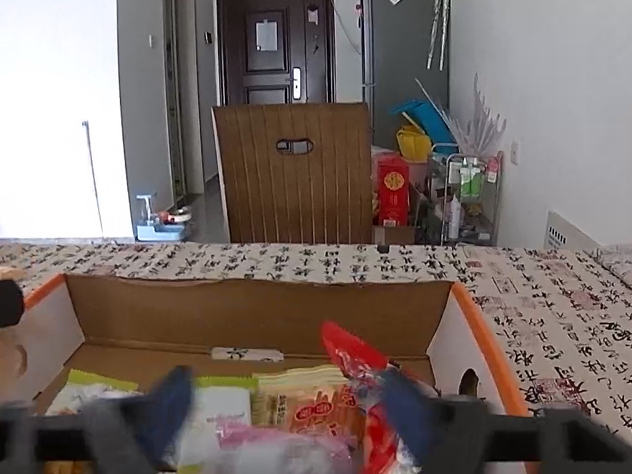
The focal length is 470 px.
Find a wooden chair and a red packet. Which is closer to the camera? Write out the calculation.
Wooden chair: pixel (294, 175), depth: about 111.7 cm
Red packet: pixel (379, 444), depth: about 17.4 cm
Compare the depths: 17.4 < 111.7
Closer to the camera: red packet
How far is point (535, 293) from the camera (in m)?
0.459
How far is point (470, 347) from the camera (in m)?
0.273
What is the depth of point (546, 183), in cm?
138.6
